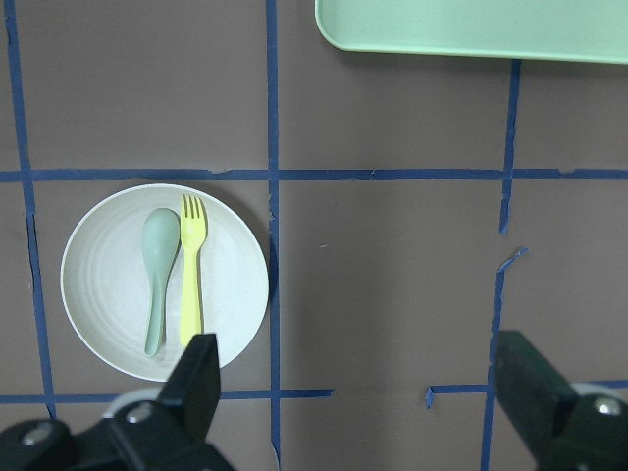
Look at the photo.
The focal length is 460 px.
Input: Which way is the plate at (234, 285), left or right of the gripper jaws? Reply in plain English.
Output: To reach the plate at (234, 285), the hand has to go left.
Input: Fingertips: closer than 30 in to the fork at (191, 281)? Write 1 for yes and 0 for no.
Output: 1
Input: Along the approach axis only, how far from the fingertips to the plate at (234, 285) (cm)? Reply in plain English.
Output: Projected onto the approach axis, the distance from the fingertips to the plate at (234, 285) comes to 29.7 cm.
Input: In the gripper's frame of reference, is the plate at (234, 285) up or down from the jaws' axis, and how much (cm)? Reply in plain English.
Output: The TCP, moving up or down in the gripper frame to center on the plate at (234, 285), needs to go 7.7 cm down.
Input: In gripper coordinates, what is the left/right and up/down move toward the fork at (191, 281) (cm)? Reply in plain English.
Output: Aligning the claw with the fork at (191, 281) in the tool frame takes 14.6 cm left and 6.8 cm down.
